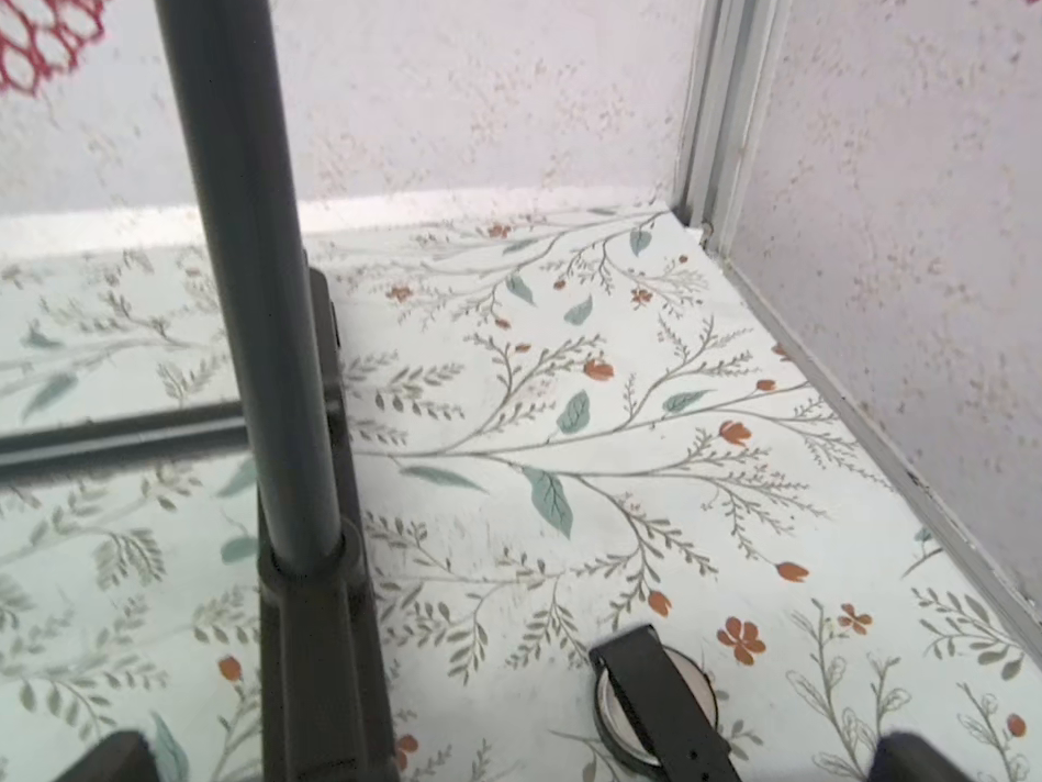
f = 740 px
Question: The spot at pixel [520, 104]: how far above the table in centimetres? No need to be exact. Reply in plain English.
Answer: It's 6 centimeters up.

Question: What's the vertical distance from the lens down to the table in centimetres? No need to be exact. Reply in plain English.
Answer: It's 24 centimeters up.

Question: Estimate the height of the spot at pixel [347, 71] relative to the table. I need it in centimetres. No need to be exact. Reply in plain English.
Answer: It's 8 centimeters up.

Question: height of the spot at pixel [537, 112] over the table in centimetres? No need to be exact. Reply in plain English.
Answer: It's 5 centimeters up.

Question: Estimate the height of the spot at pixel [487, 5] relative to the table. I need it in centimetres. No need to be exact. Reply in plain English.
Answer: Its height is 12 centimeters.

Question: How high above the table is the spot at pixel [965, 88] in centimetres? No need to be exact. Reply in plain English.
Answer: Its height is 13 centimeters.

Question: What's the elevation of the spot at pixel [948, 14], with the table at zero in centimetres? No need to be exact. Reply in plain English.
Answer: It's 15 centimeters up.

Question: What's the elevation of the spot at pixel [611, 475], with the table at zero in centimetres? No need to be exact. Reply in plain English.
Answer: Its height is 0 centimeters.

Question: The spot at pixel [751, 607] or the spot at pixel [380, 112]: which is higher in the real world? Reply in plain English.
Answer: The spot at pixel [380, 112] is higher.

